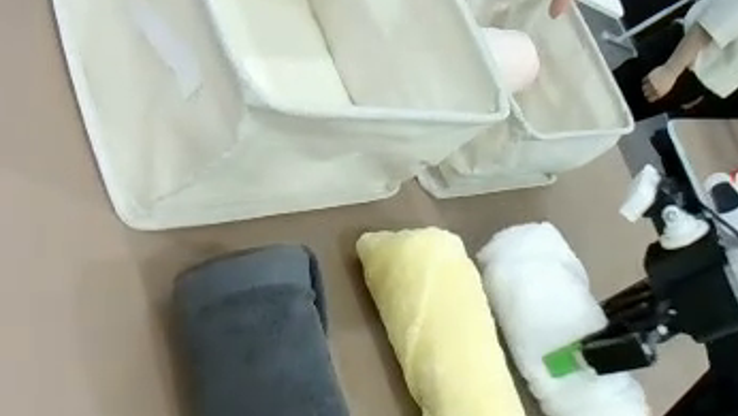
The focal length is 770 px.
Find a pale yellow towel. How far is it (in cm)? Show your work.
Position in the image: (423, 280)
Edges: (409, 383), (499, 350)
Span in the image = sqrt((499 - 409)^2 + (383 - 350)^2) = 96 px
True span: about 6.9 cm
Distance = focal length * true span / span in the image = 770 * 6.9 / 96 = 55.3 cm
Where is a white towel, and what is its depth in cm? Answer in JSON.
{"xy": [536, 282], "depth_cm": 66.6}
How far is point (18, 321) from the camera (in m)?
0.36
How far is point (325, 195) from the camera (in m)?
0.56
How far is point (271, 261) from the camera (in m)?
0.41
